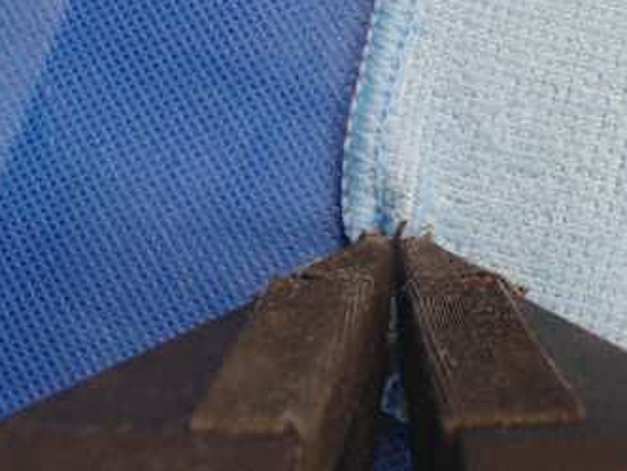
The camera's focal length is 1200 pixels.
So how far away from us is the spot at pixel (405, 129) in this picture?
17.1 centimetres

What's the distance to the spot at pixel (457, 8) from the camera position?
16.2 centimetres

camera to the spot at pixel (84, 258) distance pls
15.9 centimetres

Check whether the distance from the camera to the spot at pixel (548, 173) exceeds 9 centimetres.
Yes

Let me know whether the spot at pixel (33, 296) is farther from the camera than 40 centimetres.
No

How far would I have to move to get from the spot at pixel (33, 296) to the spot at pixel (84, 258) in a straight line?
0.8 centimetres

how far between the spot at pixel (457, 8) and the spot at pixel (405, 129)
1.9 centimetres

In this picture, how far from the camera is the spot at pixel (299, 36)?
16.2 centimetres

